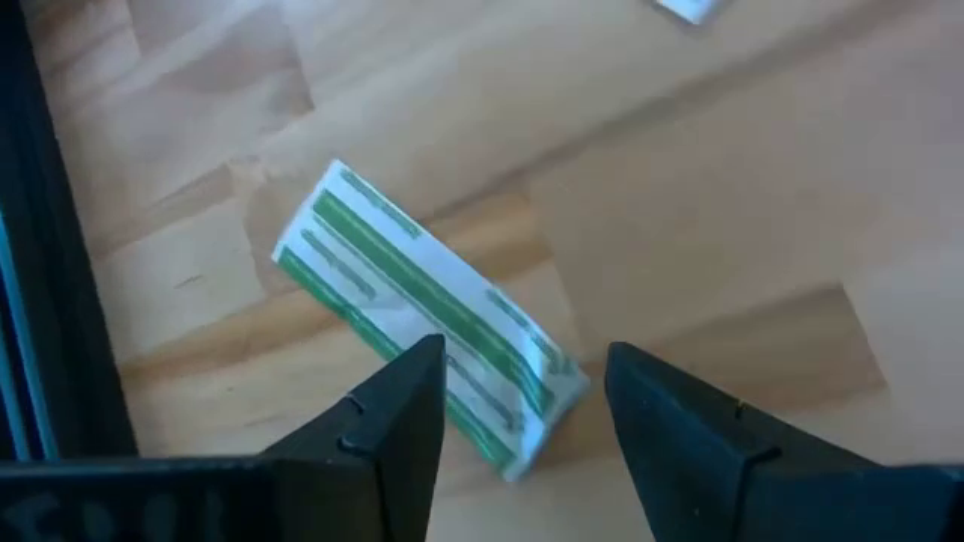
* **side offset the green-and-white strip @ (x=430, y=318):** left by 1 inch
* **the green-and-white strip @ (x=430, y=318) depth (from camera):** 5 inches
